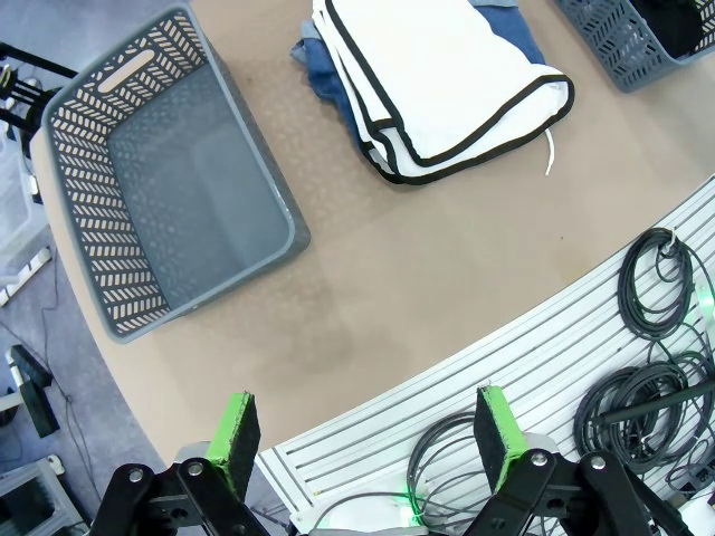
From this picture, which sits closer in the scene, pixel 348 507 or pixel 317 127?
pixel 317 127

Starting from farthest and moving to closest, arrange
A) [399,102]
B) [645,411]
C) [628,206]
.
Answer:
[645,411]
[628,206]
[399,102]

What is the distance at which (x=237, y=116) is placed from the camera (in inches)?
12.96

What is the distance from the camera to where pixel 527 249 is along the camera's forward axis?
1.426 feet

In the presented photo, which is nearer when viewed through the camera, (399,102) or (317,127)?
(399,102)

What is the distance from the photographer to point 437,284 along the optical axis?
445 millimetres

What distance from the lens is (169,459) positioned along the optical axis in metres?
0.482

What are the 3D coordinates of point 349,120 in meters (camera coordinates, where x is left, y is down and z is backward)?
(0.008, -0.160, -0.411)

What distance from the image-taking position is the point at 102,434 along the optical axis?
147.5cm

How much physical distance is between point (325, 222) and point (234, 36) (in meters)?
0.286

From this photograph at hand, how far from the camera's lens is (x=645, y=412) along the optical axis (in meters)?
0.510

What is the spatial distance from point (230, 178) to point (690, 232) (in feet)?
2.465

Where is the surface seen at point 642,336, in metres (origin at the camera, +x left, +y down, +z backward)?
(-0.477, 0.111, -0.547)

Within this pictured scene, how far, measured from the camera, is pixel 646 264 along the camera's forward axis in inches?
21.61

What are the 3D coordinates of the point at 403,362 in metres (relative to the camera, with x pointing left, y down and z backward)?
(-0.054, 0.105, -0.451)

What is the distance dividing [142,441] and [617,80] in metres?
1.907

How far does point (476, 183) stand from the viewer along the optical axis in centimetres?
43.7

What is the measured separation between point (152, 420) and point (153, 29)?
0.494 metres

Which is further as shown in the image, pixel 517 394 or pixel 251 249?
pixel 517 394

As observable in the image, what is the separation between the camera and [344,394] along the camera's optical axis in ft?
1.500

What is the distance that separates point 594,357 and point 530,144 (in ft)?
1.215

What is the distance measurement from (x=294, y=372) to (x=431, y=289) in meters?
0.186

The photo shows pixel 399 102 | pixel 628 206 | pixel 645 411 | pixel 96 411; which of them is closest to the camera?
pixel 399 102
